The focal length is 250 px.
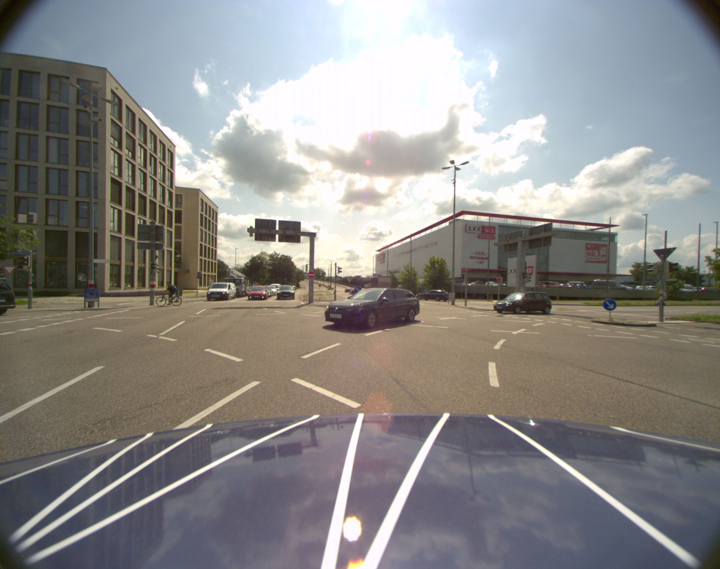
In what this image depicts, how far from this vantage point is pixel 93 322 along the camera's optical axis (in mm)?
10799

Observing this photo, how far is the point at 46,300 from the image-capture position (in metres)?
23.0

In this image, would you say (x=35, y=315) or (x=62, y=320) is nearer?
(x=62, y=320)

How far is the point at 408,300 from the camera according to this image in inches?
434

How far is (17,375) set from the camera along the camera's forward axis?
461cm

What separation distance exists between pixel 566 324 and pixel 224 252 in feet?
232

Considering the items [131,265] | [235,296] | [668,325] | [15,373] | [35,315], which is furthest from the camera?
[131,265]

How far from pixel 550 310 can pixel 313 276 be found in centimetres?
1743

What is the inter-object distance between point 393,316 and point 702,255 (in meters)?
64.9

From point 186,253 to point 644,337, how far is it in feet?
229

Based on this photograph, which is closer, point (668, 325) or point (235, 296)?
point (668, 325)

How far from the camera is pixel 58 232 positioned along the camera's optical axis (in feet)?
94.7

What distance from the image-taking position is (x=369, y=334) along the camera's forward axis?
333 inches

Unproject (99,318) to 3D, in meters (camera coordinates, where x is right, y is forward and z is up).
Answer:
(-12.54, 12.11, -1.48)

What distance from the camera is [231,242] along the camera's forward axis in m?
70.8

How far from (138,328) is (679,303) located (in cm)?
5010

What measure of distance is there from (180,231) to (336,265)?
5361 cm

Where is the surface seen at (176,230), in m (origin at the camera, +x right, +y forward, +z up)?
(-41.44, 56.60, 12.65)

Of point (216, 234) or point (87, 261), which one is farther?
point (216, 234)

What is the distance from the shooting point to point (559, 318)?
1468 centimetres

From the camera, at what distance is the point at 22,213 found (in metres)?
28.7

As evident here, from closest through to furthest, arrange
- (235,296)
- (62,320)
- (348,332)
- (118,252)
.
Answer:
1. (348,332)
2. (62,320)
3. (235,296)
4. (118,252)

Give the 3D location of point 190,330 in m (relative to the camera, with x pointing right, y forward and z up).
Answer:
(-6.00, 8.88, -1.52)
